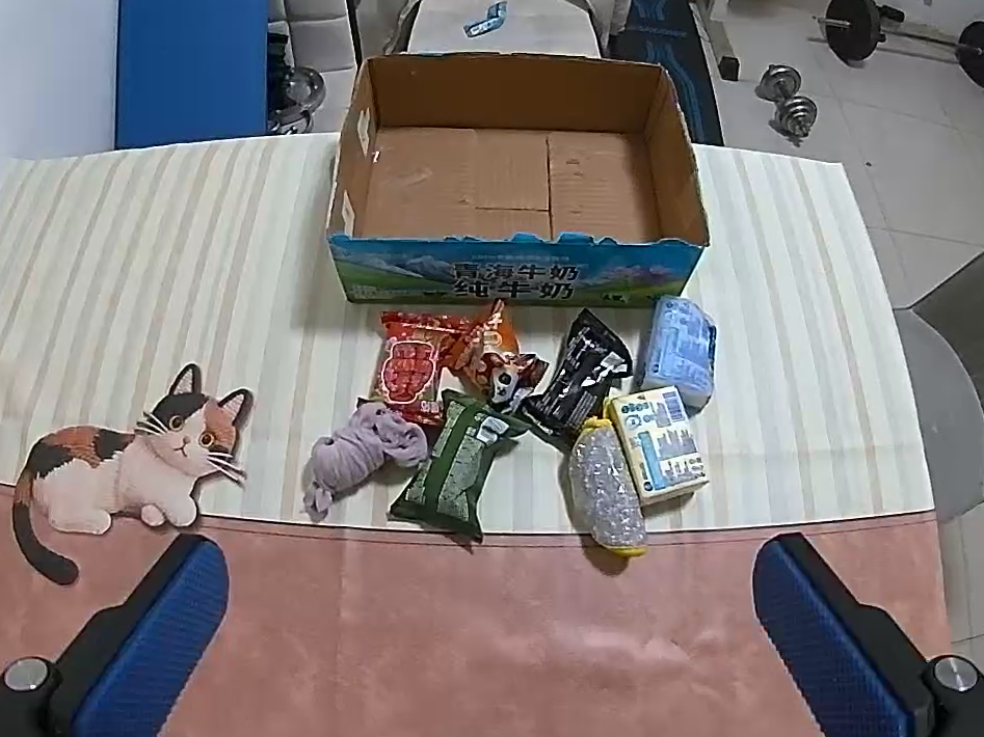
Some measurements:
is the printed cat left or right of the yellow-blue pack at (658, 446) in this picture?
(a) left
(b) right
(a) left
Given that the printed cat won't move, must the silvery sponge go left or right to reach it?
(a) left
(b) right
(a) left
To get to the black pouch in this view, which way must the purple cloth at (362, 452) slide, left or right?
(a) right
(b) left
(a) right
